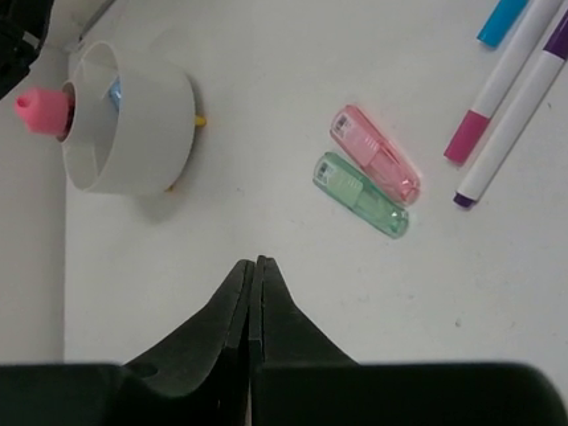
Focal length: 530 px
**Right or left: which way to slide the gripper toward the purple-capped pen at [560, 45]?**
Going by the photo, right.

**I need the approach-axis distance from the fingertips to the round white divided container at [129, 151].**
257 millimeters.

**How much lateral travel brings the tool tip in line with the round white divided container?**
From here, 126 millimeters to the left.

**If I'm looking through this camera, how far away is the purple-capped pen?**
Its depth is about 264 millimeters.

